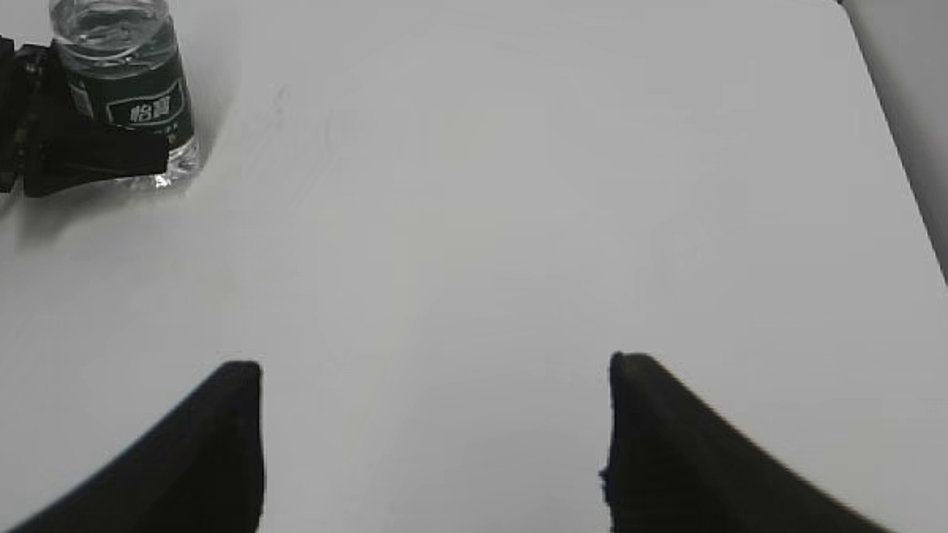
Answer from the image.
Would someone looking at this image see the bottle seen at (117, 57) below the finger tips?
no

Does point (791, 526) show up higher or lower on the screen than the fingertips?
lower

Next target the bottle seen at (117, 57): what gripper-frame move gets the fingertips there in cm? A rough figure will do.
left 15, up 0, forward 30

